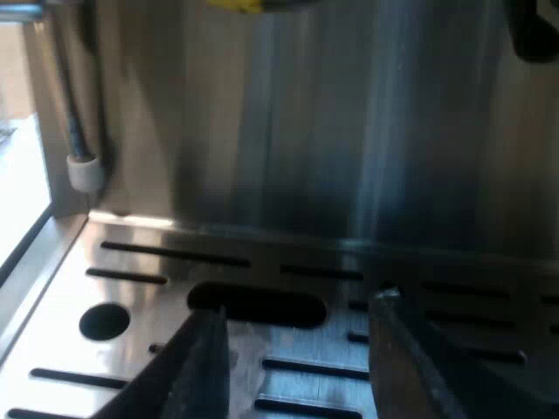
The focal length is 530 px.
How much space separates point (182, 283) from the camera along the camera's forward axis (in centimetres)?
22.3

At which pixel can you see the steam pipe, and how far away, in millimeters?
[74, 122], 213 millimeters

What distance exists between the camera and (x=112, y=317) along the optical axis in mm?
210

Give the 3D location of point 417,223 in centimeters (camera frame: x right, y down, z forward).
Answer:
(5.6, 0.2, 23.2)

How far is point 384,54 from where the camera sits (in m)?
0.188

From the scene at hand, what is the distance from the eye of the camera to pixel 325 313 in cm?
21.7

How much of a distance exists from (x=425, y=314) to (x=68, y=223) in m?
0.167

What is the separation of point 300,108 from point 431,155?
55 millimetres

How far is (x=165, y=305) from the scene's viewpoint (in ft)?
0.702

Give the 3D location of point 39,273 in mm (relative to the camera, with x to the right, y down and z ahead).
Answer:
(-105, 23, 228)

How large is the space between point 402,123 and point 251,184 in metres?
0.068

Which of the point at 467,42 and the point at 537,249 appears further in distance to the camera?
the point at 537,249

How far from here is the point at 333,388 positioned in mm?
189

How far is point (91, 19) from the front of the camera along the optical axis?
192 mm

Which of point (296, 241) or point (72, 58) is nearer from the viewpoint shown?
point (72, 58)

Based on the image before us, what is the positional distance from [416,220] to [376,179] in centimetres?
2.8

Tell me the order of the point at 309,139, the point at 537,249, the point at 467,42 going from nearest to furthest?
the point at 467,42, the point at 309,139, the point at 537,249

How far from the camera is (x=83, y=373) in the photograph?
0.623 feet
